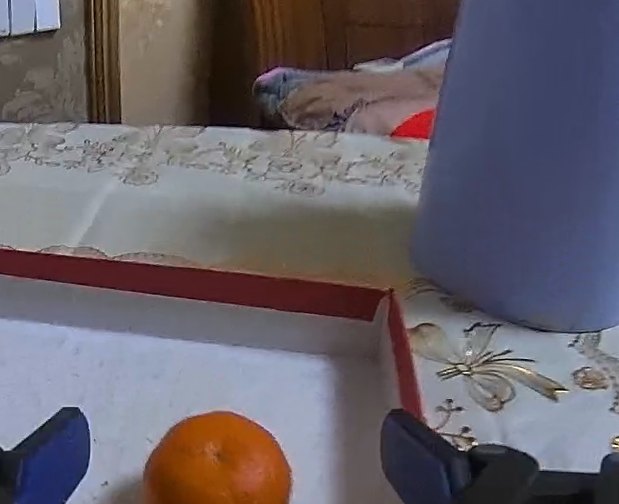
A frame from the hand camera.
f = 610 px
1. What's the depth of the orange at pixel (217,480) in this frame (m)?
0.159 meters
2. What distance separates the blue jug at pixel (567,105) from the camera (m)?
0.274 meters
3. From the camera, how far is point (424,310) (m)?
0.311 meters
4. whats closer to the camera point (608,257) or point (155,23)
point (608,257)
5. For this image, is the camera closer to point (308,444) or not, when compared with point (602,315)? Answer yes or no.
yes
6. Point (602,315) to the blue jug at pixel (567,105), how far (m)?
0.113 meters
7. For this image, determine the depth of point (220,291). I need it in m.
0.256 meters
8. Please tell me the depth of point (586,103) as seen from the camera. I need it in m.
0.272 meters
